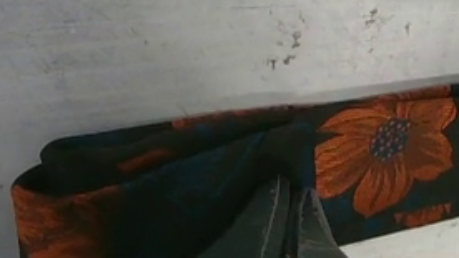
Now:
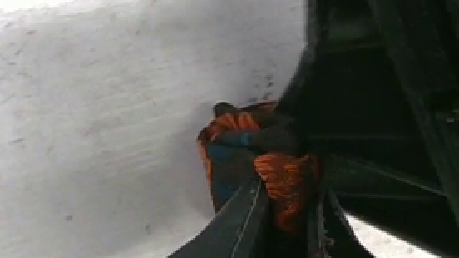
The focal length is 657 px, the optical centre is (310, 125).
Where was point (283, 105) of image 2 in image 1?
moved
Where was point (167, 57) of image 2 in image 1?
out of view
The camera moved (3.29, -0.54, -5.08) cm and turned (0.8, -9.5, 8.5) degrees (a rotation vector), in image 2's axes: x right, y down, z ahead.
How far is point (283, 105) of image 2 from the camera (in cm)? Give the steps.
Same point in image 1: it moved, so can't triangulate
Depth ≈ 16.2 cm
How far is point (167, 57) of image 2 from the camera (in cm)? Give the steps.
Same point in image 1: out of view, so can't triangulate
Depth ≈ 19.5 cm
